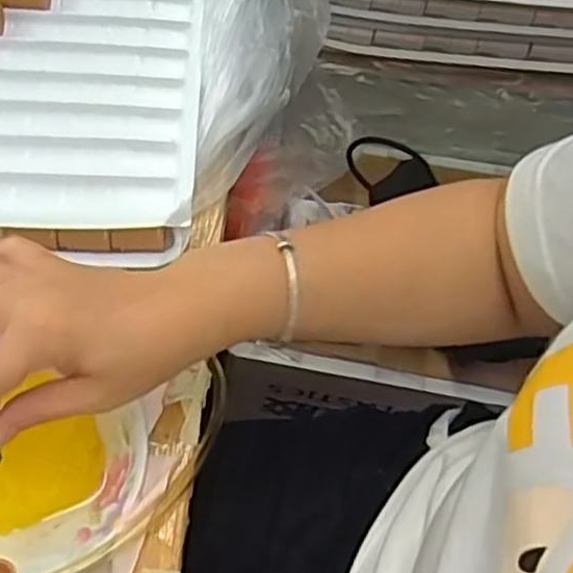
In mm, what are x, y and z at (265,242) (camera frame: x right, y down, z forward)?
(-12, -23, 373)

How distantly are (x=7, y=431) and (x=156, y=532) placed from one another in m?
0.099

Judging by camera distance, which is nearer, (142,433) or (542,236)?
(542,236)

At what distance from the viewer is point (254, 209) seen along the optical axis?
2.378ft

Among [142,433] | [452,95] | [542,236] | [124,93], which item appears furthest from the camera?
[452,95]

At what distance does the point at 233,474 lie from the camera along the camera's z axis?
48.9 centimetres

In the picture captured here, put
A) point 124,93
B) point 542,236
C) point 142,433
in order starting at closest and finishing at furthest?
1. point 542,236
2. point 142,433
3. point 124,93

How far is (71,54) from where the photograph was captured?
1.630 ft

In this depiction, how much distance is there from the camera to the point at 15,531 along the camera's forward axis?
382 millimetres

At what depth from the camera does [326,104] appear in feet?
2.819

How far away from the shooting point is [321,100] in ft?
2.810

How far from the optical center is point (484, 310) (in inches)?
15.92

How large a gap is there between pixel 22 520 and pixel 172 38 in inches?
13.53

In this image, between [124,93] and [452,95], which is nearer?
[124,93]

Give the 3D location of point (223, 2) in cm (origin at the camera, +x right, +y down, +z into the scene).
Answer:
(-4.6, -20.6, 49.9)

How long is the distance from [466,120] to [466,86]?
59 mm

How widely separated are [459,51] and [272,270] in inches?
22.44

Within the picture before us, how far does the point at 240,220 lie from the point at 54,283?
41.4 cm

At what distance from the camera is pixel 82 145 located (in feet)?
1.510

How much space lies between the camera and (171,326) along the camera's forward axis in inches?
13.11

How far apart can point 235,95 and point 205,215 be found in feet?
0.290

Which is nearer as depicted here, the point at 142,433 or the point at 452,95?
the point at 142,433

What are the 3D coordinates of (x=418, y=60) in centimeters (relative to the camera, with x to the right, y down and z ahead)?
(15.0, -26.3, 83.8)
